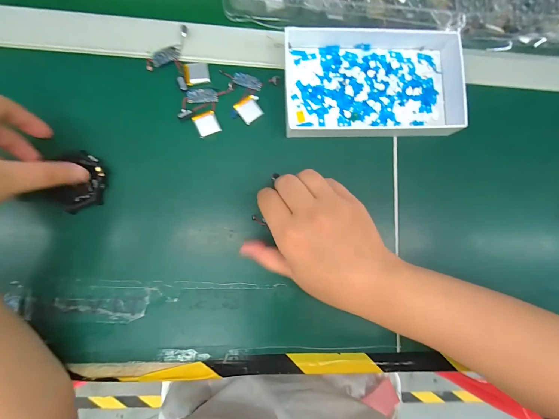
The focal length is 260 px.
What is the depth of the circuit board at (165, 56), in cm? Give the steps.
Edges: (151, 61), (180, 50)
Actual size: about 3.1 cm
Size in pixels = sqrt((180 - 151)^2 + (61 - 50)^2) = 31 px
Distance = focal length * actual size / size in pixels = 260 * 3.1 / 31 = 26.0 cm
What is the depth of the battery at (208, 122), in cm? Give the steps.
Edges: (202, 113), (211, 135)
Actual size: about 2.3 cm
Size in pixels = sqrt((211 - 202)^2 + (135 - 113)^2) = 24 px
Distance = focal length * actual size / size in pixels = 260 * 2.3 / 24 = 24.9 cm
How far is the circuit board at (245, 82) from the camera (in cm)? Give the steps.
Edges: (232, 76), (262, 86)
Actual size: about 3.2 cm
Size in pixels = sqrt((262 - 232)^2 + (86 - 76)^2) = 32 px
Distance = focal length * actual size / size in pixels = 260 * 3.2 / 32 = 26.0 cm
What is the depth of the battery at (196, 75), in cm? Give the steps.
Edges: (183, 74), (209, 74)
Actual size: about 2.6 cm
Size in pixels = 209 - 183 = 26 px
Distance = focal length * actual size / size in pixels = 260 * 2.6 / 26 = 26.0 cm
